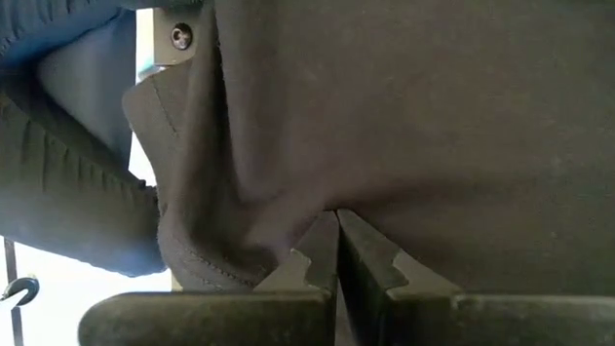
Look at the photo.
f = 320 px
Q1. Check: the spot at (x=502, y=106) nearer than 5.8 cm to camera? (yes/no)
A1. No.

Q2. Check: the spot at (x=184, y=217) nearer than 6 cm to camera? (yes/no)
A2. No.

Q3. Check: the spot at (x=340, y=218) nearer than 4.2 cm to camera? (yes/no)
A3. No.

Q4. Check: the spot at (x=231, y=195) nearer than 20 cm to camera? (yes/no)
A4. Yes.

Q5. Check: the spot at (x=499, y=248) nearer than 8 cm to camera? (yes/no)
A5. No.

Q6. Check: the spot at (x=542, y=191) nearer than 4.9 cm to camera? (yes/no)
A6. No.

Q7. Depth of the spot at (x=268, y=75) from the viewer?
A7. Roughly 11 cm.

